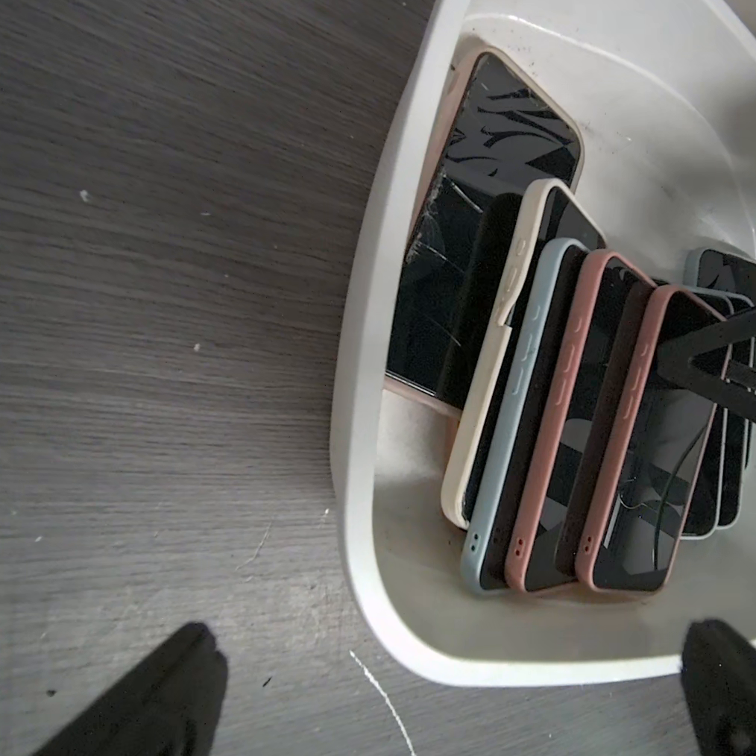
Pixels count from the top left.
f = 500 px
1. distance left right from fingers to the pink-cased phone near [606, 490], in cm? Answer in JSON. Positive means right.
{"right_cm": 8}
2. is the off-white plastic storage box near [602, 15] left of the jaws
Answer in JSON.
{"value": false}
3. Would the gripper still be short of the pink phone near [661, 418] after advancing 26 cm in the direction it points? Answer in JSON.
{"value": false}
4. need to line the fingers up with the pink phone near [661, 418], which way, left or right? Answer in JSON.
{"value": "right"}
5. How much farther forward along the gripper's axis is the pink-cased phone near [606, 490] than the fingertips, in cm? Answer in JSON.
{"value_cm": 12}
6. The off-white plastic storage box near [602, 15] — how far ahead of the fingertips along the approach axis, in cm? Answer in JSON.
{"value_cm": 22}
